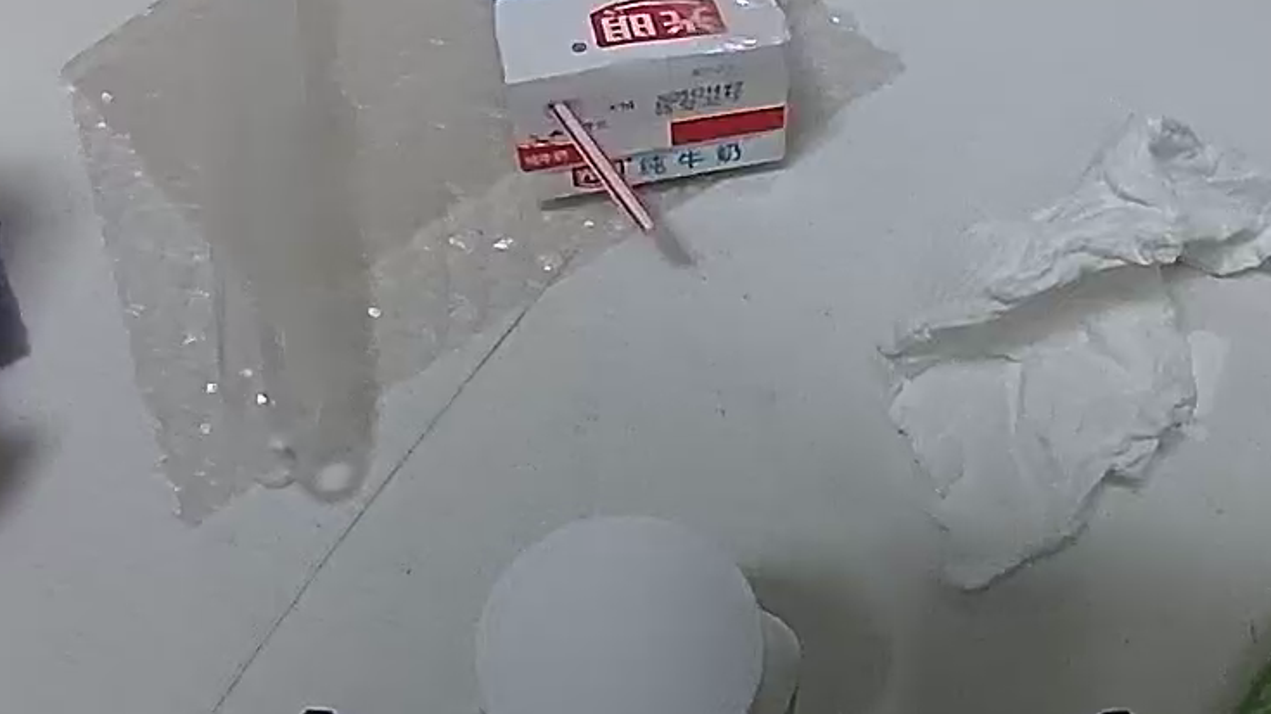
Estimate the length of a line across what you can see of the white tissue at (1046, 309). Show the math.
True size: about 5.6 cm
Edges: (970, 230), (1170, 437)
Size in the image = sqrt((1170 - 970)^2 + (437 - 230)^2) = 288 px
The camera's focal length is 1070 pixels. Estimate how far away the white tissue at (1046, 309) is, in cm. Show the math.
Depth = focal length * true size / size in the image = 1070 * 5.6 / 288 = 20.8 cm
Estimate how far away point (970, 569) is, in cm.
20.3
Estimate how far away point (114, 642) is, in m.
0.197
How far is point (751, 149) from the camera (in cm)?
24.7
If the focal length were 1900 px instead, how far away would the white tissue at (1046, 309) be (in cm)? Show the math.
Depth = focal length * true size / size in the image = 1900 * 5.6 / 288 = 36.9 cm
